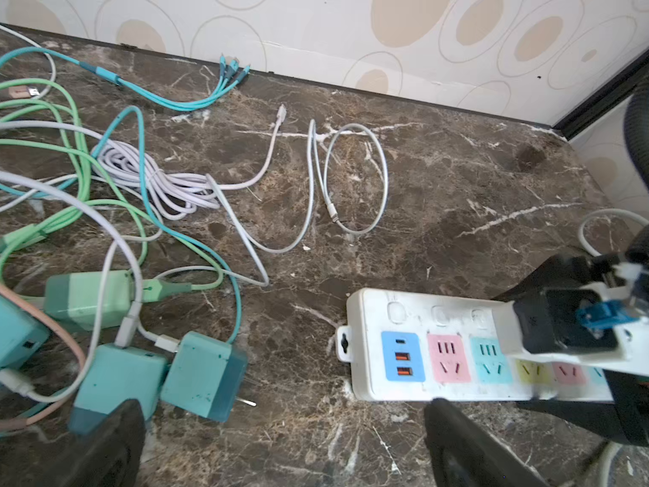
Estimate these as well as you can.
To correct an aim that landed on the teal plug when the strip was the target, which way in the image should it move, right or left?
right
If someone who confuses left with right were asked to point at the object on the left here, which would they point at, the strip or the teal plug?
the strip
